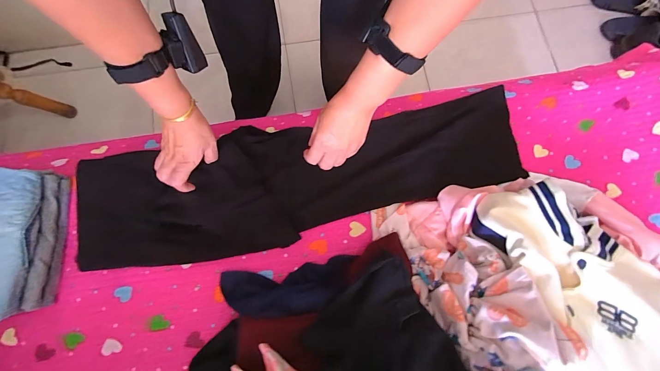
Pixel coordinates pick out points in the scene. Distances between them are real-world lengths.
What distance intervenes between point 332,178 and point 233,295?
11.40 inches

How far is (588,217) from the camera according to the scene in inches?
19.64

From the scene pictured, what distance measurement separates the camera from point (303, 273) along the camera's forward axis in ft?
1.746

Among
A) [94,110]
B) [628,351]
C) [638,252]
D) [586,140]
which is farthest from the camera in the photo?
[94,110]

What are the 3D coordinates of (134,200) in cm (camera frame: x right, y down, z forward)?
(-37.3, 2.8, 53.4)

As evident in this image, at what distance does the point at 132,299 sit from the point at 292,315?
316mm

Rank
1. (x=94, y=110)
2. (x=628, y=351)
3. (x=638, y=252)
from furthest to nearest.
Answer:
(x=94, y=110)
(x=638, y=252)
(x=628, y=351)

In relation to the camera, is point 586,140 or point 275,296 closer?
point 275,296

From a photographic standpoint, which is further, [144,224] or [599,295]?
[144,224]

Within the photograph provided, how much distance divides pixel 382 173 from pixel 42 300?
2.196 ft

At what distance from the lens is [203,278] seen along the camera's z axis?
537mm

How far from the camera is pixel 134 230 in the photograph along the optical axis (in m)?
0.529

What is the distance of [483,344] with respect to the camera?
1.346 feet

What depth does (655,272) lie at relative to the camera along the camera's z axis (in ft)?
1.462

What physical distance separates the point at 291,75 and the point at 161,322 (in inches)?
34.50

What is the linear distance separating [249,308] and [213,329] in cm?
11.0

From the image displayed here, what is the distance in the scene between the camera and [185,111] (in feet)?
1.321

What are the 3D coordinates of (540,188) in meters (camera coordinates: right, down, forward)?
(0.338, 0.004, 0.451)

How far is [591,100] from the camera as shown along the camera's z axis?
2.027 ft

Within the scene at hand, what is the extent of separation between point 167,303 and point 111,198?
0.222 meters

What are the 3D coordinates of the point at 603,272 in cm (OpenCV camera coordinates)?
(39.5, 12.7, 40.7)

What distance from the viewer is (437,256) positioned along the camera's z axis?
1.622 ft
